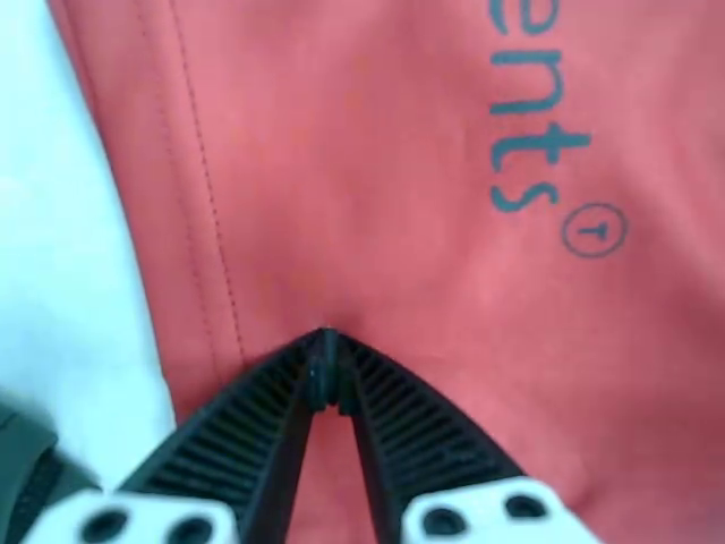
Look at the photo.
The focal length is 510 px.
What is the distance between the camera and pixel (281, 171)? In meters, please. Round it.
0.11 meters.
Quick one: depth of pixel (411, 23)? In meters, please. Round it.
Somewhere near 0.11 meters.
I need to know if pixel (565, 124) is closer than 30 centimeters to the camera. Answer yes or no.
yes
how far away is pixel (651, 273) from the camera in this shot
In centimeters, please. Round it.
13 centimeters from the camera.
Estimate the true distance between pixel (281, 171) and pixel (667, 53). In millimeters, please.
It's about 91 millimeters.
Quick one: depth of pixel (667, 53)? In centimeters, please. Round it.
Roughly 12 centimeters.
